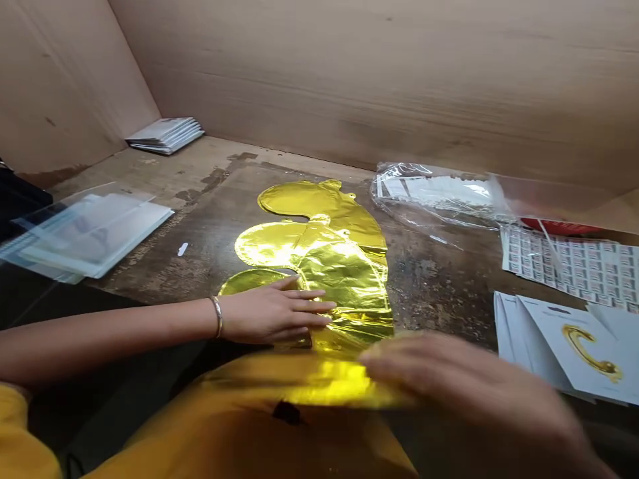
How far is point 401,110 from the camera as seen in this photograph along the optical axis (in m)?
0.472

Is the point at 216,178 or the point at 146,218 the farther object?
the point at 216,178

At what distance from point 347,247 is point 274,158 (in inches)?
15.70

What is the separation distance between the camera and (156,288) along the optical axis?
29.2cm

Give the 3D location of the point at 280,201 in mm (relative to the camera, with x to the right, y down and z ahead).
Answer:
(-86, -109, 449)

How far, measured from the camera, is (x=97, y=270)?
0.884 ft

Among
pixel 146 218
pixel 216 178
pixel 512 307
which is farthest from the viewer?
pixel 216 178

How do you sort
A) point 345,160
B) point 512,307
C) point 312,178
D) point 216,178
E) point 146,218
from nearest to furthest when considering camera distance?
1. point 146,218
2. point 512,307
3. point 216,178
4. point 312,178
5. point 345,160

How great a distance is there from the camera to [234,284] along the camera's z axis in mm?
316

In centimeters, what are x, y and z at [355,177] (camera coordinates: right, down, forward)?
(9.3, -21.7, 58.0)

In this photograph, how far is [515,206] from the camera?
1.922 feet

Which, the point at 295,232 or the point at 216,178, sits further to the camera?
the point at 216,178

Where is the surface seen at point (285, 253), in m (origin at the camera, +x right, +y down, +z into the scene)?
(-0.062, 0.032, 0.373)

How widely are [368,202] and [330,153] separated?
23.0 centimetres

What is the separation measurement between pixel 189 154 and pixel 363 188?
47.5cm

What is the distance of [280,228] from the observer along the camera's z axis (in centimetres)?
40.8

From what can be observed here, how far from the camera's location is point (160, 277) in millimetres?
302

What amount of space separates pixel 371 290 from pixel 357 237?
5.11 inches

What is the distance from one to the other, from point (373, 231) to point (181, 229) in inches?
14.63

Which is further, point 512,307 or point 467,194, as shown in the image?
point 467,194

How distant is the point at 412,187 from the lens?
0.578m

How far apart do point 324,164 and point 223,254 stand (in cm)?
43.4

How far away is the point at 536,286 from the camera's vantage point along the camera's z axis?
17.73 inches
